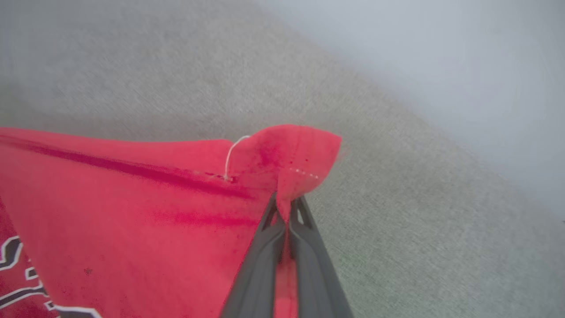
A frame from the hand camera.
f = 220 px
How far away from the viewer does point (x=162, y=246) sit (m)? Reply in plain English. Roughly 0.172m.
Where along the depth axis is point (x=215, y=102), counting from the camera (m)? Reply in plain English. Approximately 0.209m.
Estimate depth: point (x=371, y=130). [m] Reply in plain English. The camera is 0.202m from point (x=371, y=130).
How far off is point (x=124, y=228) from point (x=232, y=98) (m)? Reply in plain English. Around 0.145m.
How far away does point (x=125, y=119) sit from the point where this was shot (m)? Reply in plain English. Point (x=125, y=119) sits about 0.206m away.
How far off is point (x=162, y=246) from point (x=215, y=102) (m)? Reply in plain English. Straight line: 0.133m.
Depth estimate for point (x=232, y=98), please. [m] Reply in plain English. Roughly 0.210m from the viewpoint.
